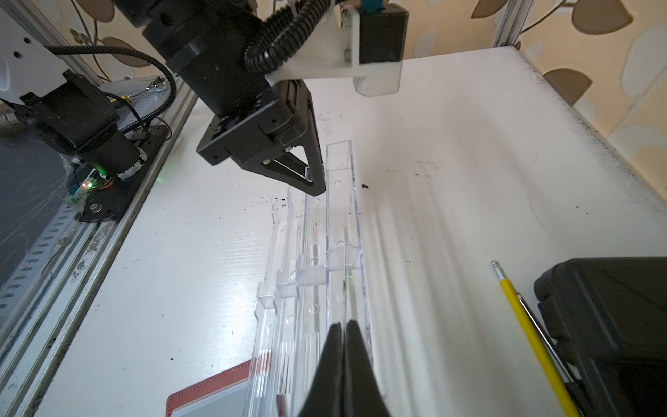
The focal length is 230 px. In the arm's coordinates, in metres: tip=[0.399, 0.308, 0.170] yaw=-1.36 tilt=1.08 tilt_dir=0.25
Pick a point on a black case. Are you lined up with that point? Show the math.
Black case: at (613, 325)
Where the gripper would land, going straight down: (352, 362)
Offset right in the image ≈ 0.192 m
Offset up in the image ≈ 0.019 m
Image right, in the arm's axes = (cos(yaw), sin(yaw)) = (cos(-1.36), sin(-1.36)) = (0.209, -0.978)
Image up, in the arm's axes = (-sin(yaw), cos(yaw)) = (0.978, 0.209)
Move = offset right × image right + offset up × image up = 0.192 × (0.209, -0.978) + 0.019 × (0.978, 0.209) = (0.059, -0.184) m
Goal = tip + move = (0.399, 0.308) + (0.059, -0.184) = (0.458, 0.124) m
Distance to move = √(0.059² + (-0.184)²) = 0.193 m
Lined up (within 0.02 m)? 0.193 ≥ 0.02, so no
